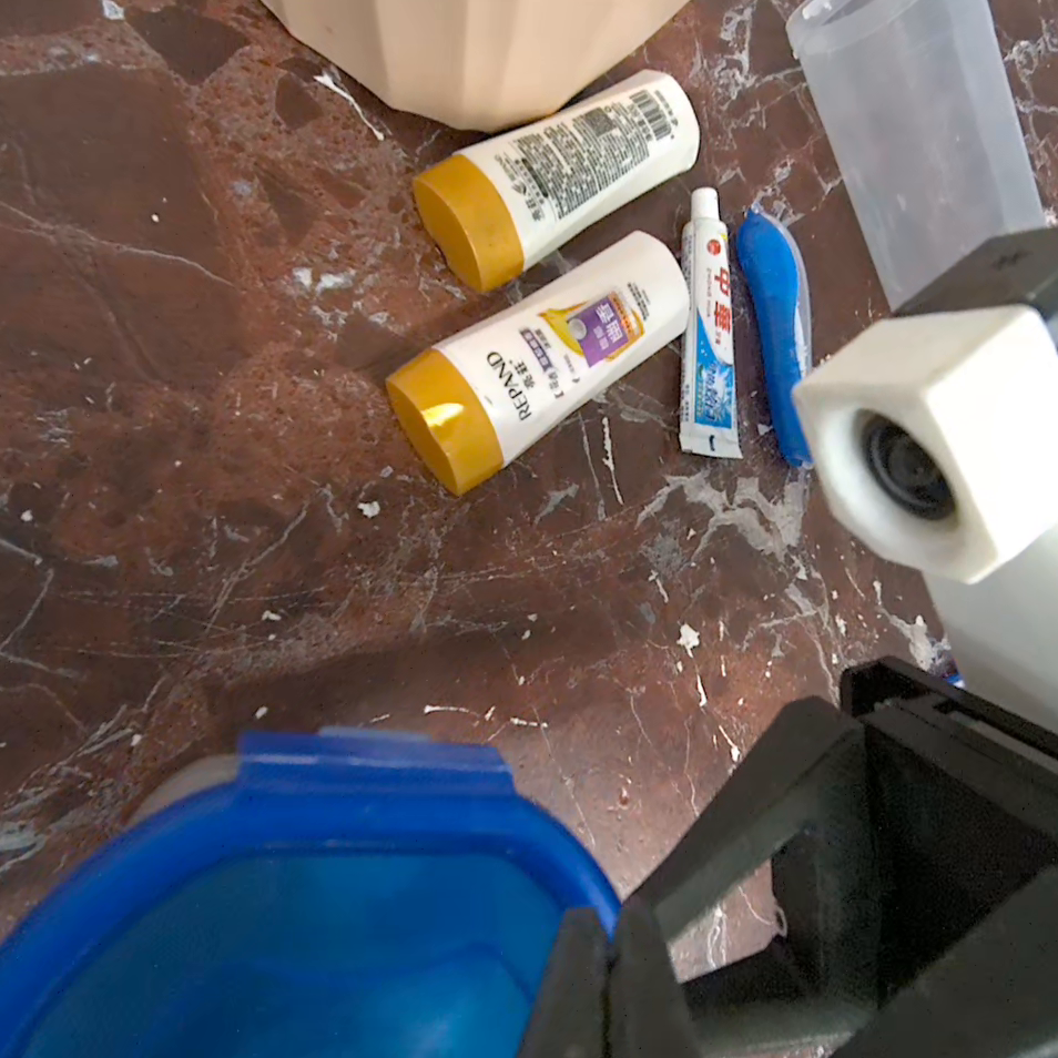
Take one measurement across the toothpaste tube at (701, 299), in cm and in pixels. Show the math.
Real span ≈ 10.6 cm
Edges: (695, 190), (711, 454)
Span in the image = √((711 − 695)² + (454 − 190)²) = 264 px
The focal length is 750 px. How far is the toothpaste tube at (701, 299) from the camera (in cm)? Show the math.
Depth = focal length × real span / span in the image = 750 × 10.6 / 264 = 30.1 cm
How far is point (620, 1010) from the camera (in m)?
0.08
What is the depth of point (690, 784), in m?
0.28
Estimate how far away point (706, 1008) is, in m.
0.14
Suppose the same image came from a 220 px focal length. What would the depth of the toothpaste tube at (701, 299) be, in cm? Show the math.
Depth = focal length × real span / span in the image = 220 × 10.6 / 264 = 8.8 cm
